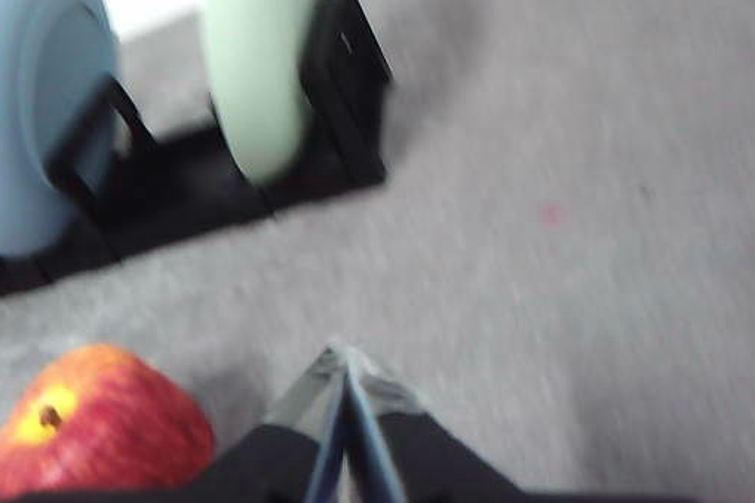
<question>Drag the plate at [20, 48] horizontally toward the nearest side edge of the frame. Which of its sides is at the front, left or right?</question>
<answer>Left</answer>
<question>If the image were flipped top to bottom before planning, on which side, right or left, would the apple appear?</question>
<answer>Left</answer>
